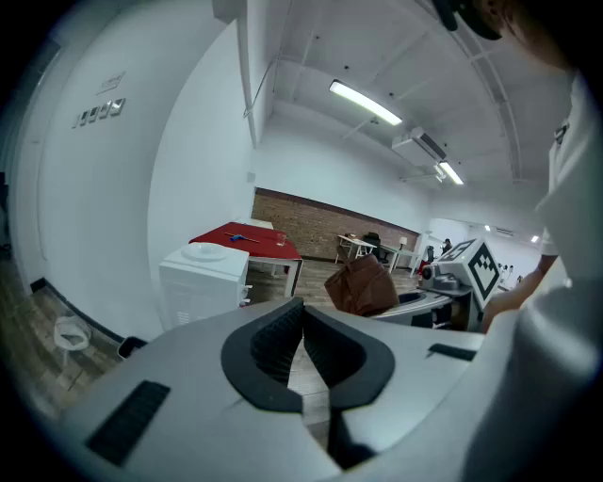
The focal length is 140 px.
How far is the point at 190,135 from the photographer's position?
52.0cm

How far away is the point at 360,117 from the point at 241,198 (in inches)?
103.27

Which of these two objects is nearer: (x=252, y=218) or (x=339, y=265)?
(x=252, y=218)

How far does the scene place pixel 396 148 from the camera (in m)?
2.142

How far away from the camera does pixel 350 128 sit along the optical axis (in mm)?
2441

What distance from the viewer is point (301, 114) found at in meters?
2.366

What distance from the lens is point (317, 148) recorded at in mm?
2712

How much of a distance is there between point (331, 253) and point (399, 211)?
233.2cm

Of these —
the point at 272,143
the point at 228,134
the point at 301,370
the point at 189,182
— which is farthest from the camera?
the point at 272,143

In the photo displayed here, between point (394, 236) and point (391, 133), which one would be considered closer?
point (391, 133)

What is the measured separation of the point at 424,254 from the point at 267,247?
5.467m

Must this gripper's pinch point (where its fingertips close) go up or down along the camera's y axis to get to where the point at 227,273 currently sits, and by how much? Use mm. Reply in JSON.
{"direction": "down", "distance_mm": 56}

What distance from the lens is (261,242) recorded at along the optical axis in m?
1.212

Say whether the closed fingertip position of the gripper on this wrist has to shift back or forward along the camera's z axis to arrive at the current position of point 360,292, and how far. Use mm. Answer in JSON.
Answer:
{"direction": "forward", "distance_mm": 42}

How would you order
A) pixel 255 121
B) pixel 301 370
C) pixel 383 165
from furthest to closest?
pixel 383 165 → pixel 255 121 → pixel 301 370

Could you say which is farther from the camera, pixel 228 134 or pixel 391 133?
pixel 391 133

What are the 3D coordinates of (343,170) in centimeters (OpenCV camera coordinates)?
(93.3, -150.4, 293.4)

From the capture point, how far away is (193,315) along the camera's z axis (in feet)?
1.258

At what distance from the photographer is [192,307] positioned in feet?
1.236

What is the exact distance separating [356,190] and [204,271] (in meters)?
3.375

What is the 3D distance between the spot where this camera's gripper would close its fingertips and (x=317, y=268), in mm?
2888

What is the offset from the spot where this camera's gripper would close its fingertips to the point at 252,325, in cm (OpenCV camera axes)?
(-3.4, -0.7, -4.3)

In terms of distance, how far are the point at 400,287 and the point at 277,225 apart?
2.978m

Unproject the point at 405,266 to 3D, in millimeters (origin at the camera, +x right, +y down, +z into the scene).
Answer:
(3500, 973, 4119)

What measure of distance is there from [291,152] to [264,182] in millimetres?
837

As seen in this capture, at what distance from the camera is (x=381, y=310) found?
5.54 inches

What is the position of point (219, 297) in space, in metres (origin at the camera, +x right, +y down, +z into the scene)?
(-0.258, 0.185, 0.390)
